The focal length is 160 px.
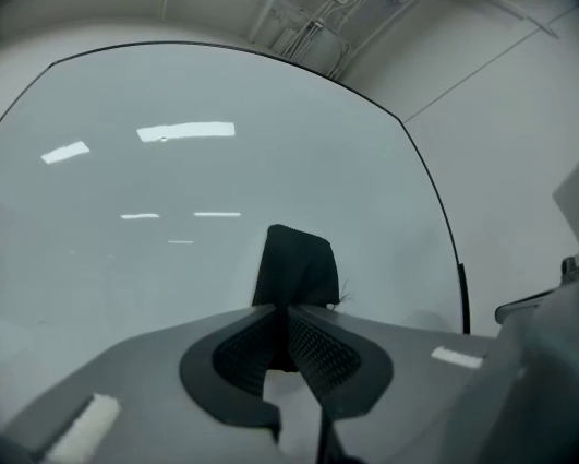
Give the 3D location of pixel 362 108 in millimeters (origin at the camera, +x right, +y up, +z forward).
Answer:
(204, 341, 368)

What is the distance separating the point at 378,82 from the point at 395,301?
1.909 meters

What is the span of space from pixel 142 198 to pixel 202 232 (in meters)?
0.068

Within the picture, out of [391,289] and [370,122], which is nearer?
[391,289]

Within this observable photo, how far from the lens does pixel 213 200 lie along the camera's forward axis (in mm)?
147

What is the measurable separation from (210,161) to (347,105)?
371 millimetres

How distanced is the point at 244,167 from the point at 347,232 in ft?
0.476

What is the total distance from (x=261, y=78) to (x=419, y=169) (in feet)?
1.579

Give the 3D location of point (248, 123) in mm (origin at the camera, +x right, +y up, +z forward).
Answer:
(-55, 144, 191)

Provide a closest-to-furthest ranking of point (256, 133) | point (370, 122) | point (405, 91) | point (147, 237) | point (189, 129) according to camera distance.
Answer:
point (147, 237), point (189, 129), point (256, 133), point (370, 122), point (405, 91)

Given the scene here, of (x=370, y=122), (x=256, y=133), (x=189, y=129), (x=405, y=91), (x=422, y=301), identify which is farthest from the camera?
(x=405, y=91)

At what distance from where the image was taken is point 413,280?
23.5cm

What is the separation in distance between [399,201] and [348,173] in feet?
0.434

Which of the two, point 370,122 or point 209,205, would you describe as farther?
point 370,122

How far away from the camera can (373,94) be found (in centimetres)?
118.3

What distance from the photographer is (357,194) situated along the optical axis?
23.1 cm

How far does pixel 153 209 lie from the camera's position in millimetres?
123

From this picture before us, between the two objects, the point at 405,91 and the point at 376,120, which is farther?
the point at 405,91

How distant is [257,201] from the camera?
166 mm

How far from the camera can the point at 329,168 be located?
0.223 meters

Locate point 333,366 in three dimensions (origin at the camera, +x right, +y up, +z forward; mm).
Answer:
(21, -65, 66)

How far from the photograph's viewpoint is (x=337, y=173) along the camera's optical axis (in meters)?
0.227

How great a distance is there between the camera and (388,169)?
301 millimetres
